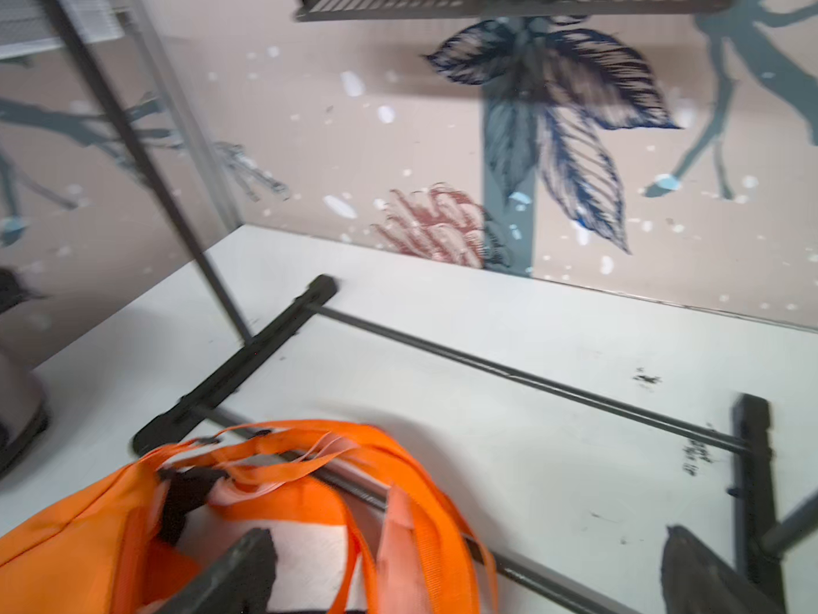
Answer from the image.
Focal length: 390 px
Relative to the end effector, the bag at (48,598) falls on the left.
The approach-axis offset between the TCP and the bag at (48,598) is 6.4 cm.
